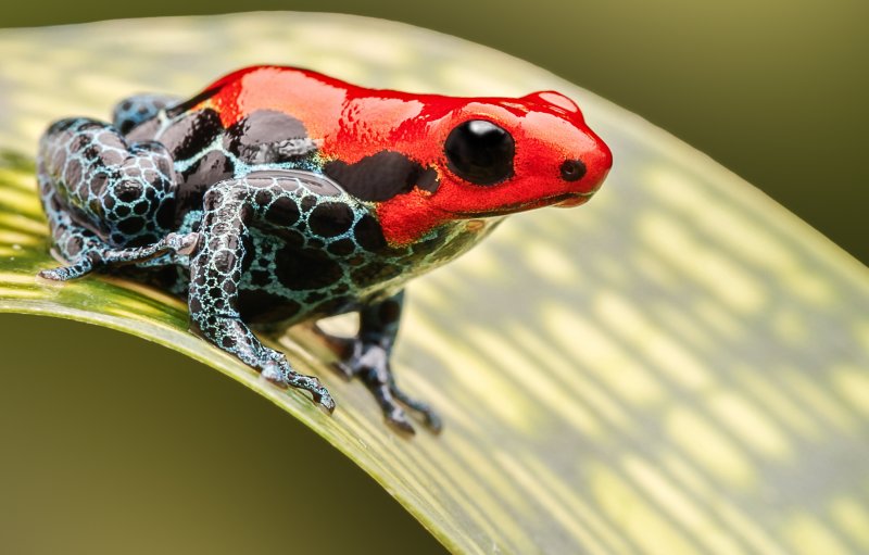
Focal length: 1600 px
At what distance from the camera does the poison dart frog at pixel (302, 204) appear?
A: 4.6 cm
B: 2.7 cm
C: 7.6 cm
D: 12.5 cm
A

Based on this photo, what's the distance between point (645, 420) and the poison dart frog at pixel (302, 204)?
1.3 cm.

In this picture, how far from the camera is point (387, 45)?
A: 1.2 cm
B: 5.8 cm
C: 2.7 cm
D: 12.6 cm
B

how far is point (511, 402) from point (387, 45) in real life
1.6 cm.

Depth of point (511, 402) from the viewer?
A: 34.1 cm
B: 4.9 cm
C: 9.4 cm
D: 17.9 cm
B

